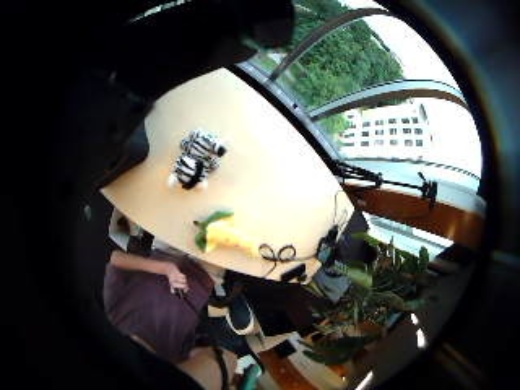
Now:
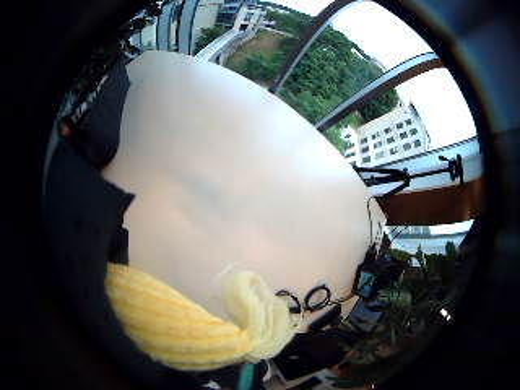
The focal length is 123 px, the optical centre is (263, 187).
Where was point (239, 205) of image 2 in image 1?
[236, 192]
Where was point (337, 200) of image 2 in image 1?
[304, 189]
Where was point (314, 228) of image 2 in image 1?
[284, 207]
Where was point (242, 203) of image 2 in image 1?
[238, 191]
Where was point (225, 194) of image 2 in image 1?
[227, 185]
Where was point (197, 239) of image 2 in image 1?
[210, 213]
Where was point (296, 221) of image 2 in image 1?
[271, 202]
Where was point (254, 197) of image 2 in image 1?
[245, 187]
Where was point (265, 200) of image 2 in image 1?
[252, 189]
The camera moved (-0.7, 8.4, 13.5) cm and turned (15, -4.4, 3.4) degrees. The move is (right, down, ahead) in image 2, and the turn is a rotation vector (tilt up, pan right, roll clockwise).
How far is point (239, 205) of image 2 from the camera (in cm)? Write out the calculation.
Same point in image 1: (236, 192)
Lens distortion: small
Without the rotation = (236, 192) rotated by (-15, 4.4, -3.4) degrees = (246, 226)
Disparity in y = 226 − 205 = 21 px
Pixels from centre = 226 − 187 = 39 px
Depth = (focal length × move down − pixels from centre × move ahead) ÷ disparity = (123 × 8.4 − 39 × 13.5) ÷ 21 = (1033.2 − 526.5) ÷ 21 = 506.7 ÷ 21 = 24.1 cm
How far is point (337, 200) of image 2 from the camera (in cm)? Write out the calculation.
Same point in image 1: (304, 189)
Lens distortion: too large to triangulate
Estimated depth ≈ 32.3 cm
